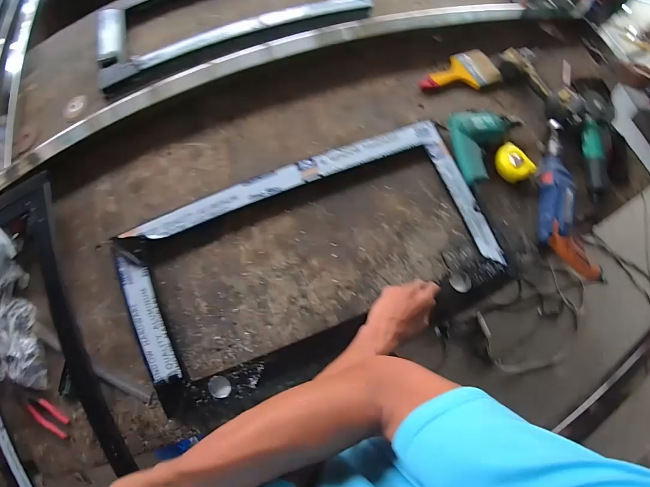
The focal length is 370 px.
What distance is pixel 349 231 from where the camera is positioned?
2.169 feet

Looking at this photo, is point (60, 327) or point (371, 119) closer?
point (60, 327)

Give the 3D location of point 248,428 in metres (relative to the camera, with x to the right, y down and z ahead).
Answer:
(-0.058, 0.134, 0.241)

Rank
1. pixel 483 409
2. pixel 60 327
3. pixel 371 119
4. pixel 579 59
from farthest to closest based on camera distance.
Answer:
pixel 579 59 → pixel 371 119 → pixel 60 327 → pixel 483 409

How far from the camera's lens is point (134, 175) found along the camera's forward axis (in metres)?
0.670

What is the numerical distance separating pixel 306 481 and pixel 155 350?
0.389 metres

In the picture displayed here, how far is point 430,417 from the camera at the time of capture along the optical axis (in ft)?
0.773

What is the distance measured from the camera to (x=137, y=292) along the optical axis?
581mm

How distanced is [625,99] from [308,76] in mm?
997

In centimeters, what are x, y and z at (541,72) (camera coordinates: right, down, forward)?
(59.6, -48.5, 82.6)

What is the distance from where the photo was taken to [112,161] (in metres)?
0.663

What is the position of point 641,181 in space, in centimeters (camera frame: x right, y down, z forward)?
(88.6, -17.6, 74.8)

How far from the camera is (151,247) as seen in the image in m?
0.620

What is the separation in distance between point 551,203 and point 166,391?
810 mm

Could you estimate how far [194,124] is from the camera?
700mm

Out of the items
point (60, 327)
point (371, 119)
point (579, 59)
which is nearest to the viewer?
point (60, 327)

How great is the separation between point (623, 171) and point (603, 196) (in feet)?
0.494

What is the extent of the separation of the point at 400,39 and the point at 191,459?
863mm

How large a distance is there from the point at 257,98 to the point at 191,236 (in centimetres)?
31.2

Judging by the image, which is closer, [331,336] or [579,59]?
[331,336]

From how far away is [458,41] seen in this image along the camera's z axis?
79.9 cm

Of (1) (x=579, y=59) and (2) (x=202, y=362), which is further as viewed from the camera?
(1) (x=579, y=59)

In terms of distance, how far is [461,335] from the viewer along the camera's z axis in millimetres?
1392
